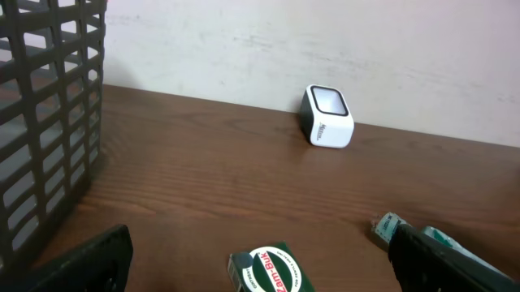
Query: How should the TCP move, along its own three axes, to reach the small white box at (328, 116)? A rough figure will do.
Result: Right by 5 inches, then down by 4 inches, then forward by 16 inches.
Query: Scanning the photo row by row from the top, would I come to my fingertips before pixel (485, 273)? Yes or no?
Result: Yes.
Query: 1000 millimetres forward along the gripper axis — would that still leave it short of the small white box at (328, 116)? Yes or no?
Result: No.
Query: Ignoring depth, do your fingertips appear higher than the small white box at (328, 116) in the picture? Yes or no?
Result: No.
